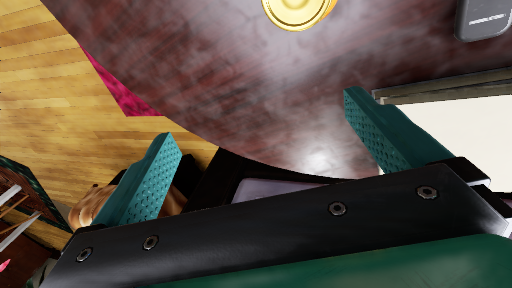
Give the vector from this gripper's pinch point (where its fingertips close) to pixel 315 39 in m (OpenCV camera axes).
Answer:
(0.078, -0.124, 0.156)

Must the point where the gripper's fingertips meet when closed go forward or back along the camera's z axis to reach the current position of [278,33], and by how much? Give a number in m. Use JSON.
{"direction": "forward", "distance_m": 0.164}

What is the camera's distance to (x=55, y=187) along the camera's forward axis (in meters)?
2.247

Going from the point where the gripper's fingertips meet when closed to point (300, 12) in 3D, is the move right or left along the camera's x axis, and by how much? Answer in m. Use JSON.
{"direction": "right", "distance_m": 0.037}

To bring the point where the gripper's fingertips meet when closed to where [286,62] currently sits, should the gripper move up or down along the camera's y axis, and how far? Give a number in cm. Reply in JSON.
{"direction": "up", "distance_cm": 10.5}

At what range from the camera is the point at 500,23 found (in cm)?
23.4

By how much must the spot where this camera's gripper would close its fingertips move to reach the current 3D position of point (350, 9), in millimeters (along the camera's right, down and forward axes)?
(110, -145, 124)

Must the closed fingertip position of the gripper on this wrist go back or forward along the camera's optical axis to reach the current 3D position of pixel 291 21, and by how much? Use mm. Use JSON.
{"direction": "forward", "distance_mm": 53}

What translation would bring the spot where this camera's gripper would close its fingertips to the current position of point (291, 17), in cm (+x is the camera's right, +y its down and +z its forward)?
(3.0, -9.6, 5.1)

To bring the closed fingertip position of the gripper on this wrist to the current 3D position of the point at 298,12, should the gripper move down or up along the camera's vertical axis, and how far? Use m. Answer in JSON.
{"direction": "up", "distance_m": 0.099}

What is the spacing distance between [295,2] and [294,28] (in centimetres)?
2.0

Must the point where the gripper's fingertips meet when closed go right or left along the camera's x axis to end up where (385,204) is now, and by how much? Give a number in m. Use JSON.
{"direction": "right", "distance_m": 0.030}

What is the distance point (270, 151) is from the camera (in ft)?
1.530

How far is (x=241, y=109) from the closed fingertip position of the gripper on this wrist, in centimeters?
27.1

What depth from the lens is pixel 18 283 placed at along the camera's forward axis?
12.438 feet

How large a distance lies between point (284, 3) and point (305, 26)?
0.026 m

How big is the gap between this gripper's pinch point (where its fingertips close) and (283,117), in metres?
0.258

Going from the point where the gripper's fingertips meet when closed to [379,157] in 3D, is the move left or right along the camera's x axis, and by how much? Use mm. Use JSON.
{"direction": "right", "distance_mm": 56}

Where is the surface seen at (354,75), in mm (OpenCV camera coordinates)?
(135, -94, 324)

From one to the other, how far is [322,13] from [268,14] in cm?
4.6
